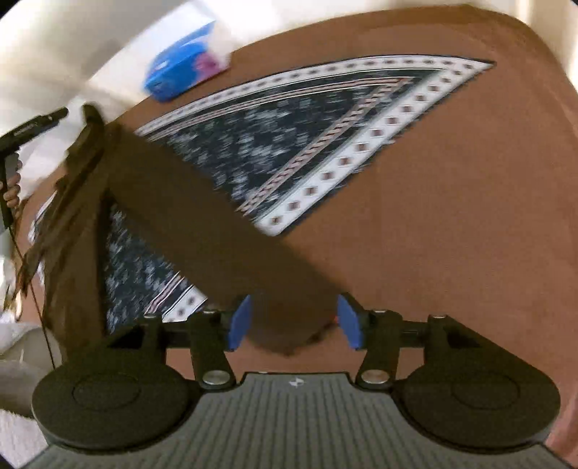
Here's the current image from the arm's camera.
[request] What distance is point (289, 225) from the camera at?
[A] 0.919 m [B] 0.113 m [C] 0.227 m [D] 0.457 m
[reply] C
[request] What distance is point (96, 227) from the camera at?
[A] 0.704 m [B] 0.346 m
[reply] B
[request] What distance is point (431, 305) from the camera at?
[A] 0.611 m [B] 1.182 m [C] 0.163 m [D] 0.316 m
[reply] C
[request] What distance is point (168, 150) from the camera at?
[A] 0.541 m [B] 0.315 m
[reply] B
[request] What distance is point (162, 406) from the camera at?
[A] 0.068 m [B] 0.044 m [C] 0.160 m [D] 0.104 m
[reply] B
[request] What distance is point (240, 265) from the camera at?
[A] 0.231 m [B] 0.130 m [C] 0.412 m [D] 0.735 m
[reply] A
